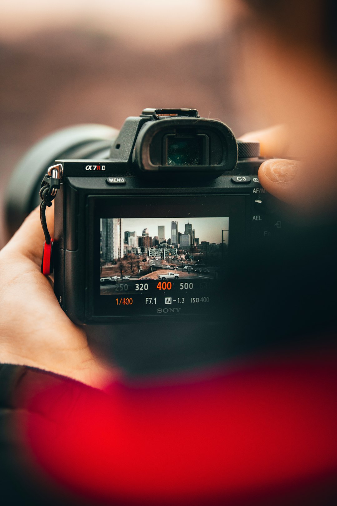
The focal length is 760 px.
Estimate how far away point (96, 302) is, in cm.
35.1
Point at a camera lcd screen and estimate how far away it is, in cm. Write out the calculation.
Location: (163, 255)
Endpoints: (88, 273), (244, 234)
Size in the image = √((244 − 88)² + (273 − 234)²) = 161 px
Real size ≈ 7.4 cm
Depth = focal length × real size / size in the image = 760 × 7.4 / 161 = 34.9 cm
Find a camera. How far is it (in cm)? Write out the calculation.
Location: (157, 220)
Endpoints: (58, 299), (256, 143)
Size in the image = √((256 − 58)² + (299 − 143)²) = 252 px
Real size ≈ 11.6 cm
Depth = focal length × real size / size in the image = 760 × 11.6 / 252 = 35.0 cm
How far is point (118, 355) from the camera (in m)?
0.375
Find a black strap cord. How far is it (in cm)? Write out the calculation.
Location: (47, 200)
Endpoints: (45, 243), (49, 175)
Size in the image = √((49 − 45)² + (243 − 175)²) = 68 px
Real size ≈ 3.1 cm
Depth = focal length × real size / size in the image = 760 × 3.1 / 68 = 34.6 cm
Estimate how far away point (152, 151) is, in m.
0.343
